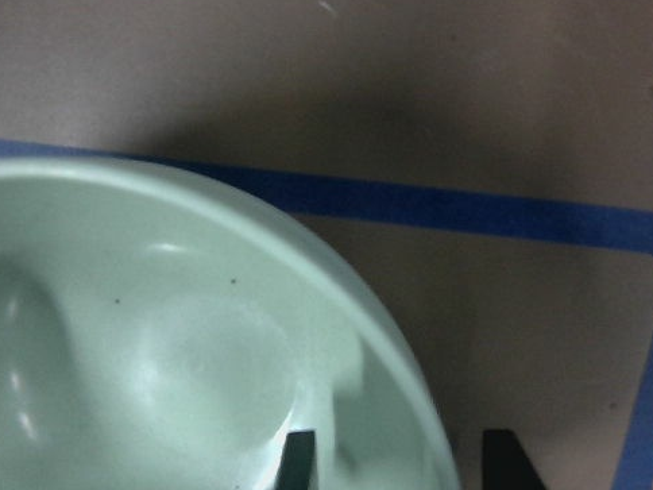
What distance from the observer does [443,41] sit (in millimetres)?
134

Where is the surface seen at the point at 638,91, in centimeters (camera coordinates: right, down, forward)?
(6.6, -3.3, 13.1)

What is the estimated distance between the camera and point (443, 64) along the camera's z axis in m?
0.136

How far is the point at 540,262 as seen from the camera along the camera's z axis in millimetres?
146

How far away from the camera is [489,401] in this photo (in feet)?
0.525

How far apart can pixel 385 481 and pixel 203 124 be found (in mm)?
92

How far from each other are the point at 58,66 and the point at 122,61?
0.63 inches

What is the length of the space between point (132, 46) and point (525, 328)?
0.114 m

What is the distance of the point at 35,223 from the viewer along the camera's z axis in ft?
0.472

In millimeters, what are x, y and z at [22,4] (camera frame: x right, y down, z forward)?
(-70, -56, 147)

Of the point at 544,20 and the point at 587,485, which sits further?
the point at 587,485

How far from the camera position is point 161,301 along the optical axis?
0.161 m

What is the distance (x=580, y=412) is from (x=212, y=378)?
95mm

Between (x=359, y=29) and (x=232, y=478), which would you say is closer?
(x=359, y=29)

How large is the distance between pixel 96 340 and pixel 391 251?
3.21 inches

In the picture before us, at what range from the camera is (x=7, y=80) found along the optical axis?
0.505ft

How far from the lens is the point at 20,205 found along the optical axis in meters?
0.133

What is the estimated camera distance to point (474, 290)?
0.151 meters

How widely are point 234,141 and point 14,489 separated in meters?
0.107

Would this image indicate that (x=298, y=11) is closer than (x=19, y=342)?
Yes

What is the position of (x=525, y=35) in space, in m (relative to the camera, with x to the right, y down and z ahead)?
(0.042, -0.044, 0.131)
